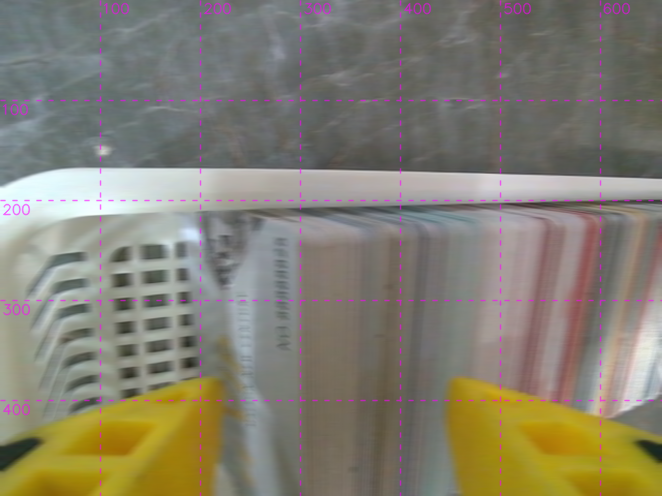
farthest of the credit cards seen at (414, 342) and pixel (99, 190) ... the credit cards seen at (414, 342)
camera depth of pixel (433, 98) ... 14.8 cm
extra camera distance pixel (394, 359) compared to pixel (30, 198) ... 2.7 cm
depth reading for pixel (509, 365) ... 11.6 cm
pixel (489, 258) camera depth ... 10.0 cm
